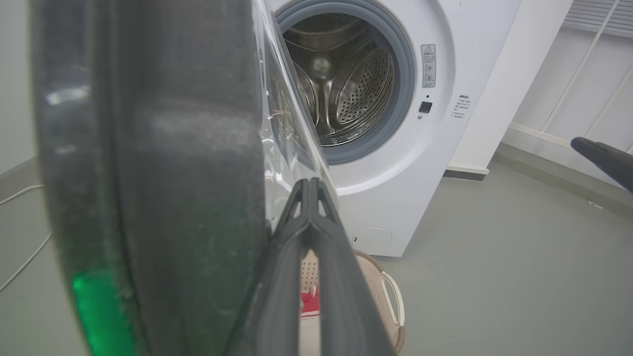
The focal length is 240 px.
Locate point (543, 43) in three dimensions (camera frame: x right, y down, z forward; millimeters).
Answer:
(953, -530, 960)

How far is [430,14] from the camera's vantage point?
423 mm

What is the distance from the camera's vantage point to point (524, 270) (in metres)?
0.796

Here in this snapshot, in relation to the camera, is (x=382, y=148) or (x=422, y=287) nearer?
(x=382, y=148)

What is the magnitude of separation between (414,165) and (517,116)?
4.773ft

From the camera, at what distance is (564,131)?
1350 millimetres

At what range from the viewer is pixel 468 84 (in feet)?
1.551

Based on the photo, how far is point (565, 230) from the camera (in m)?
1.015

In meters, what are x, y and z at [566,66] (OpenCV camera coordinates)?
(1.396, -0.580, 1.264)

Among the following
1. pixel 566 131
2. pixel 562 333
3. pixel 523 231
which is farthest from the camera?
pixel 566 131

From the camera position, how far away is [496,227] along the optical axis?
980mm

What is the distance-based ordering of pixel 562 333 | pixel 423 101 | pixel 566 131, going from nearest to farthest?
pixel 423 101, pixel 562 333, pixel 566 131

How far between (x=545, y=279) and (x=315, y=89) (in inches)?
40.03

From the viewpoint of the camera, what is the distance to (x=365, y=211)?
2.100ft

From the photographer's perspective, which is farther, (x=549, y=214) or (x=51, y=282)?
(x=549, y=214)

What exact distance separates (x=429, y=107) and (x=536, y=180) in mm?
1437

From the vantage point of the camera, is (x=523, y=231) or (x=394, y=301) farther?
(x=523, y=231)

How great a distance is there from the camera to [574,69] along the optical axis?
1.242 m

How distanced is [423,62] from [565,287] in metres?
0.902

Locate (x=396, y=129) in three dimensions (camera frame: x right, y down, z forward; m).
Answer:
(0.182, -0.092, 0.544)

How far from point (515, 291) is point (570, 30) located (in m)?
1.434

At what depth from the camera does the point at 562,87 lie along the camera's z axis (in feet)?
4.284

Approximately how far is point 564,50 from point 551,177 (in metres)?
0.722
